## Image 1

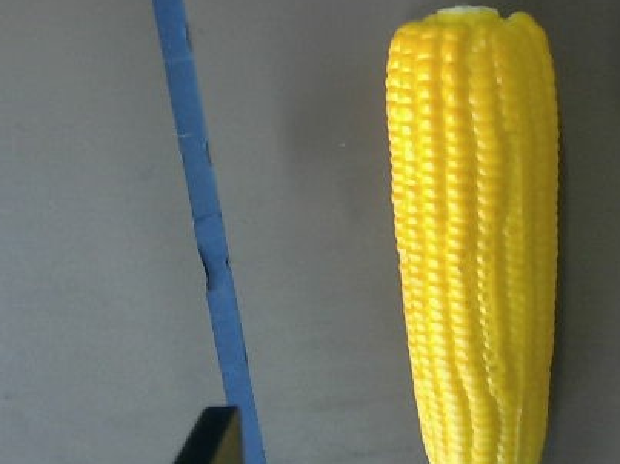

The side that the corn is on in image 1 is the right.
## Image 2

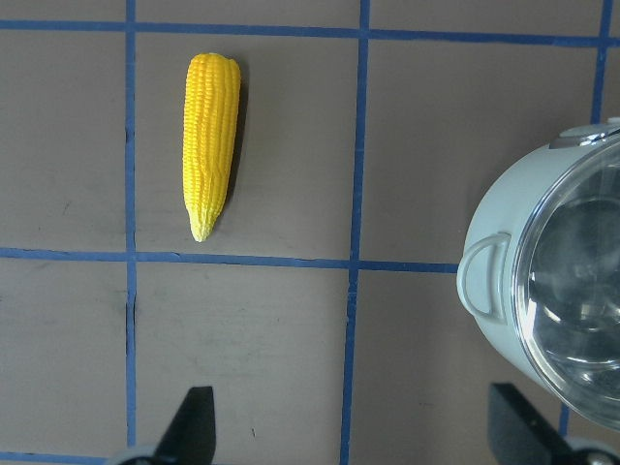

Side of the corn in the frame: left.
